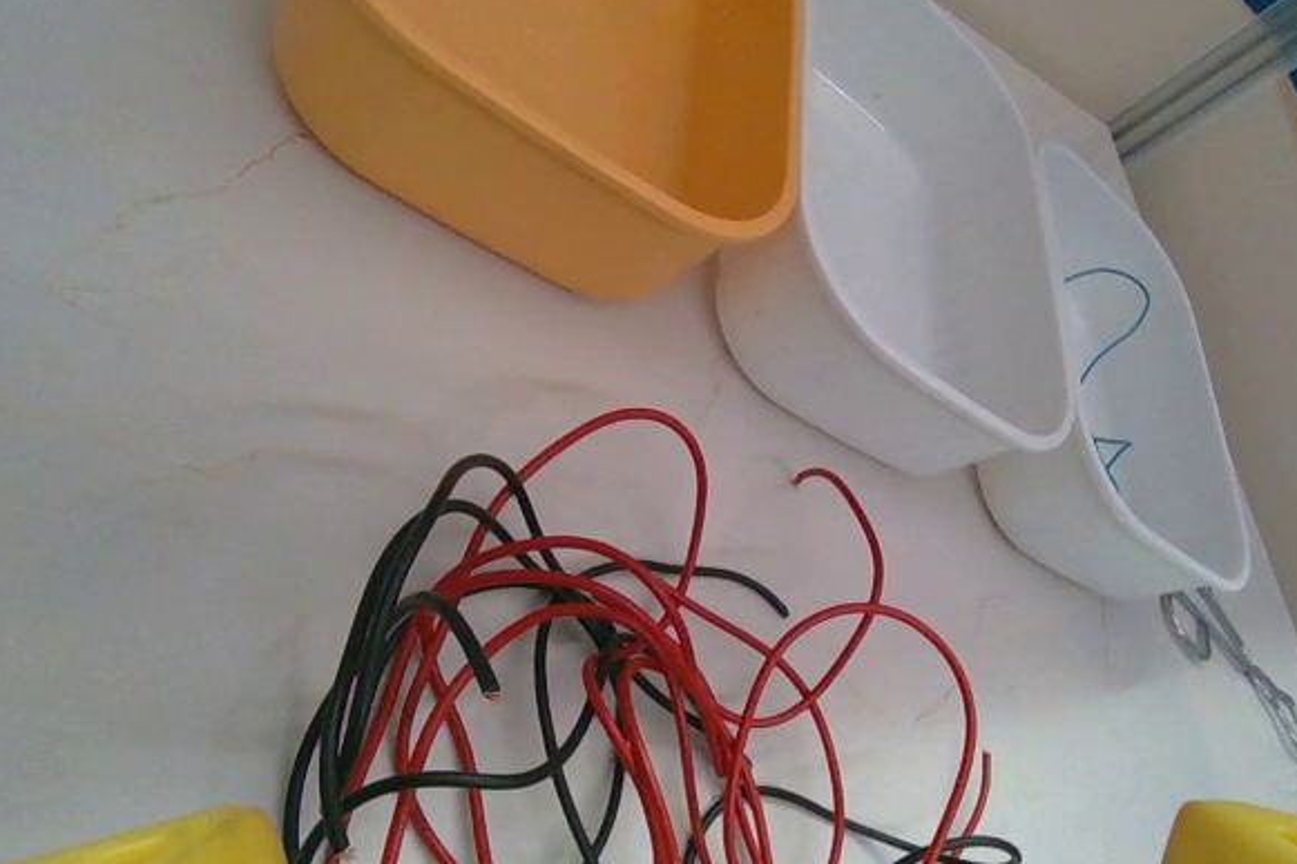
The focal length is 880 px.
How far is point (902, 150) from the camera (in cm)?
48.2
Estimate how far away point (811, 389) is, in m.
0.328
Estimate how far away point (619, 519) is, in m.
0.281
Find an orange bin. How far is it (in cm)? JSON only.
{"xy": [543, 123], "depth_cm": 22.5}
